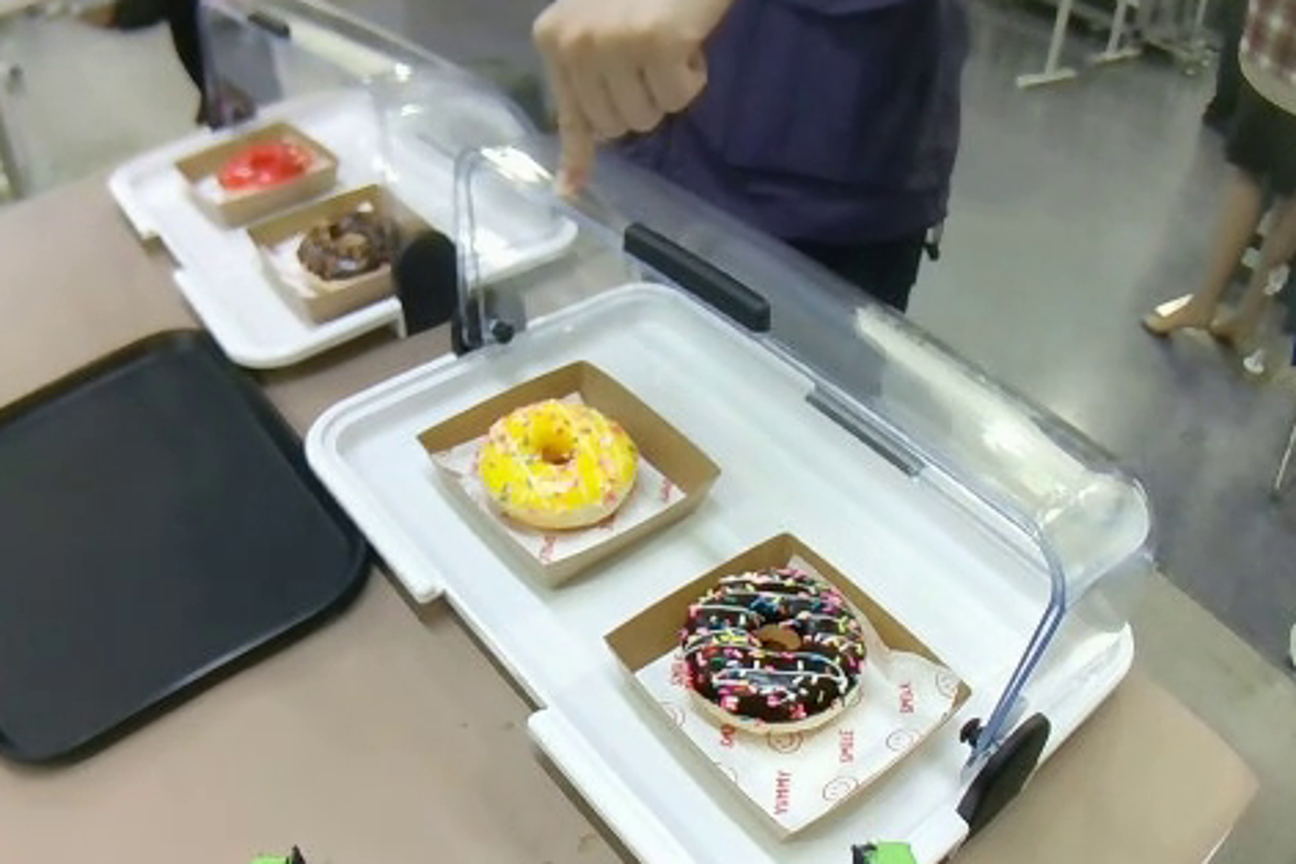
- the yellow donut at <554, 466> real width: 91 mm
